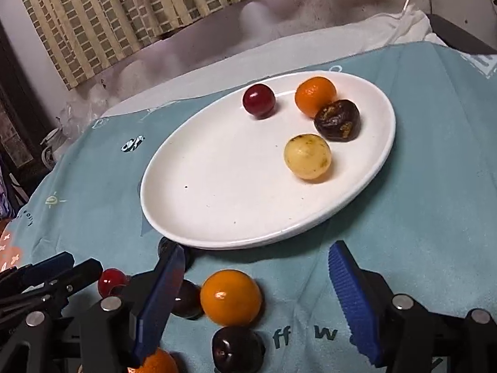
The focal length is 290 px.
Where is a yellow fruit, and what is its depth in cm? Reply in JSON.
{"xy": [307, 155], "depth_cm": 21.8}
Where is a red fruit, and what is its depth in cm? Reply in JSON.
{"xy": [258, 100], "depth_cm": 32.3}
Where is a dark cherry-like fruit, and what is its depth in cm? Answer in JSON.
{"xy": [237, 350], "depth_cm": 13.4}
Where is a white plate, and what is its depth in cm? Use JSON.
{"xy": [214, 205], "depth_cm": 25.7}
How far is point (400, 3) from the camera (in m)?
0.819
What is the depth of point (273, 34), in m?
1.001
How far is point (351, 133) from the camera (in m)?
0.249
